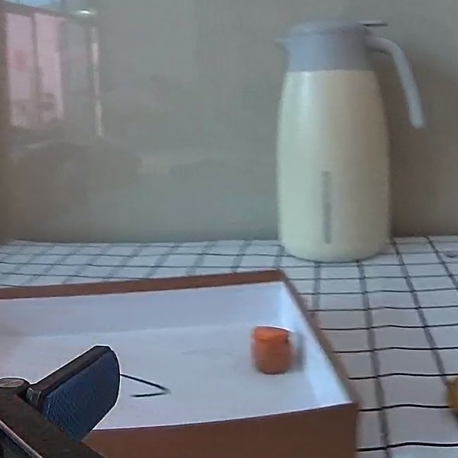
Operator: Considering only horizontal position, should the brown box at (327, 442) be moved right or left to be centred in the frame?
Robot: Left.
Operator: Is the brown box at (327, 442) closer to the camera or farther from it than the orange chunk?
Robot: Closer.
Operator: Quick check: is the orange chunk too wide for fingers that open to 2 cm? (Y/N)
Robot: Y.
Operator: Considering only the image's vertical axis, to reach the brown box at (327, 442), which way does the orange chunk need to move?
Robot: Down.
